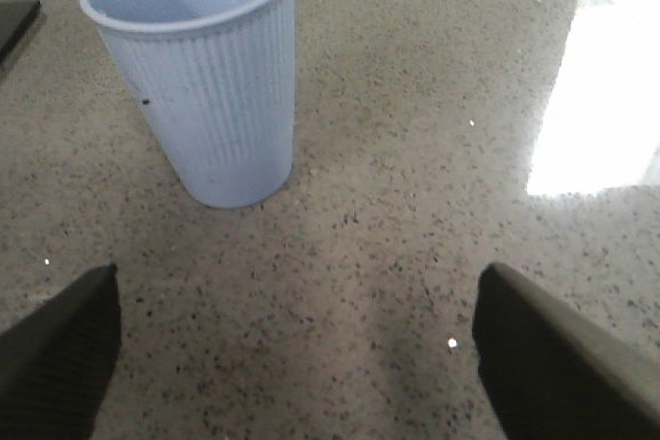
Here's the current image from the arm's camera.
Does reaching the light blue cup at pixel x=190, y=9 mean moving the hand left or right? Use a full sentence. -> For alignment with the light blue cup at pixel x=190, y=9, the direction of travel is left.
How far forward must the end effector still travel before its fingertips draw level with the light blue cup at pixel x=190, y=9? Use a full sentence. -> For the fingertips to be even with the light blue cup at pixel x=190, y=9, the arm must advance 6.8 inches.
